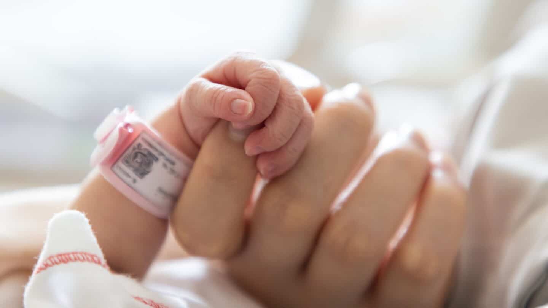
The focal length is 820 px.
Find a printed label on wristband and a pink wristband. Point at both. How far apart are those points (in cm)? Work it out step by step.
Printed label on wristband: at (152, 171), depth ≈ 26.9 cm
Pink wristband: at (140, 162), depth ≈ 26.8 cm
Offset across the image ≈ 0.5 cm
Depth offset = 26.9 - 26.8 = 0.1 cm
Total distance = √(offset across the image² + depth offset²) = √(0.5² + 0.1²) = 0.5 cm
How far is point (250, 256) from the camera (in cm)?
28.3
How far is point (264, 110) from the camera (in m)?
0.25
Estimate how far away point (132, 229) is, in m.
0.27
